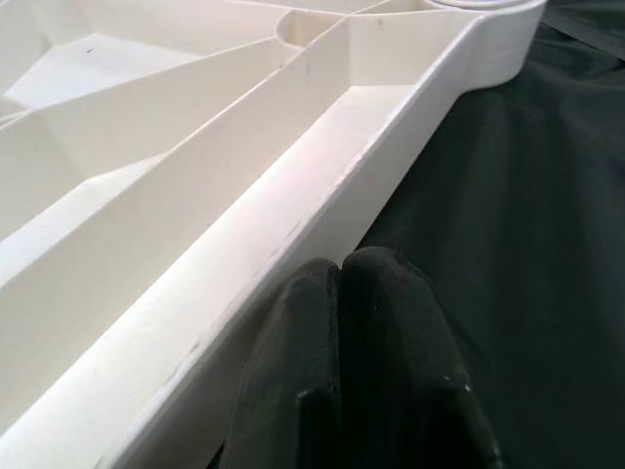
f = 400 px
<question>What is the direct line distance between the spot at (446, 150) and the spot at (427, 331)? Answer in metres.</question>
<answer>The distance of the spot at (446, 150) from the spot at (427, 331) is about 0.122 m.</answer>
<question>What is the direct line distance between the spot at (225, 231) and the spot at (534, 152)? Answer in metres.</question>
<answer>The distance of the spot at (225, 231) from the spot at (534, 152) is about 0.131 m.</answer>
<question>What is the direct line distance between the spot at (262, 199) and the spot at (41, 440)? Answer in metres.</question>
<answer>The distance of the spot at (262, 199) from the spot at (41, 440) is about 0.095 m.</answer>
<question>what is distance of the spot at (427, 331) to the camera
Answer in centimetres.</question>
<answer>The range from the camera to the spot at (427, 331) is 6.1 cm.</answer>
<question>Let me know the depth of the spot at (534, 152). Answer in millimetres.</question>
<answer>The estimated depth of the spot at (534, 152) from the camera is 164 mm.</answer>
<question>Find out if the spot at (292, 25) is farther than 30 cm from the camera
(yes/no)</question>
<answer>No.</answer>
